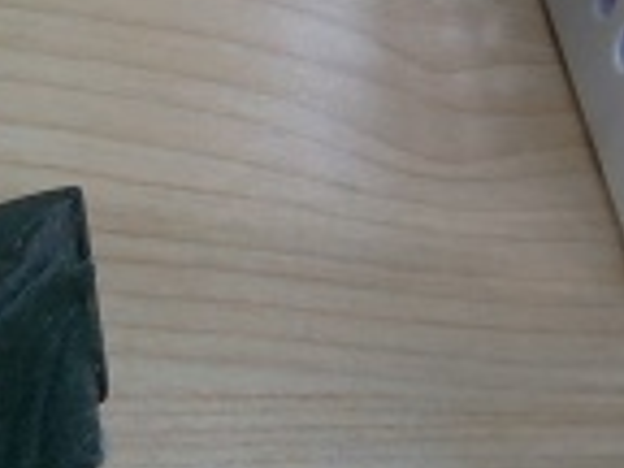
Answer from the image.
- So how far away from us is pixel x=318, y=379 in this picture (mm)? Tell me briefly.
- Roughly 132 millimetres.
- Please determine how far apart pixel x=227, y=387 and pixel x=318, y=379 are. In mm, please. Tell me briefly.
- ~13 millimetres
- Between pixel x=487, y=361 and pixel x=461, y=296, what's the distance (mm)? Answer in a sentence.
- They're about 12 millimetres apart.
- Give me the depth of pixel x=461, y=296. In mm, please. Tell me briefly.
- 147 millimetres.
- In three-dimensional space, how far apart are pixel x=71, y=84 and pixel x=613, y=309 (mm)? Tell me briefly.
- Straight line: 96 millimetres.
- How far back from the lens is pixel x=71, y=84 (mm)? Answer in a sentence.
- It's roughly 158 millimetres from the lens.
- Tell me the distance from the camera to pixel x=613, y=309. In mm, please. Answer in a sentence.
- It's roughly 152 millimetres from the lens.
